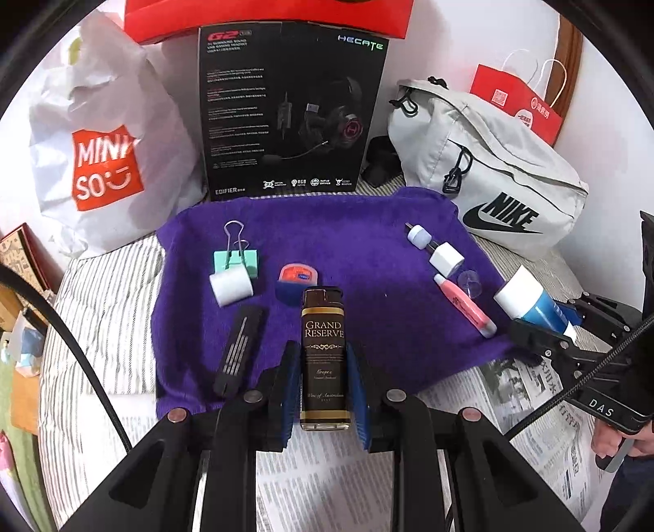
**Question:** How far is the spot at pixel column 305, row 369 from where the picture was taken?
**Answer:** Approximately 11 cm.

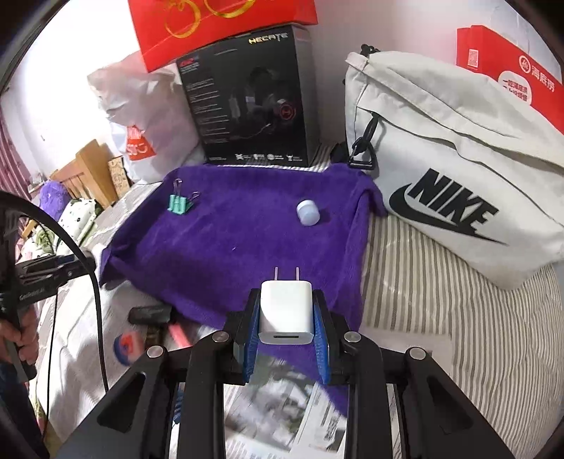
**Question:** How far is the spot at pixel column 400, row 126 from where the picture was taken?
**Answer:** Approximately 17 cm.

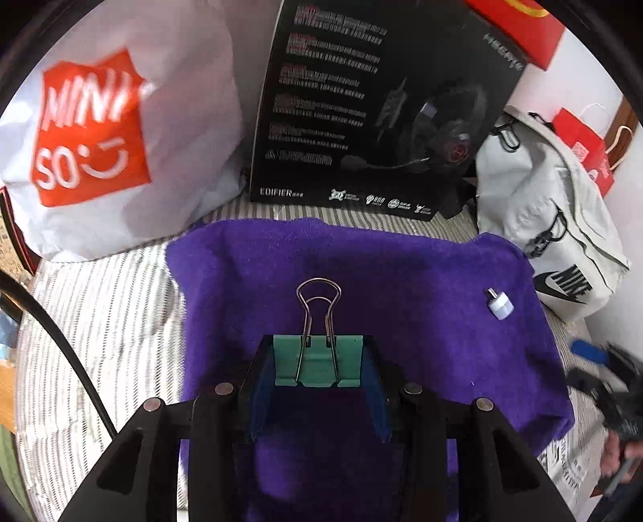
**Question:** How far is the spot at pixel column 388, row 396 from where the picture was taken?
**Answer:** Approximately 7 cm.

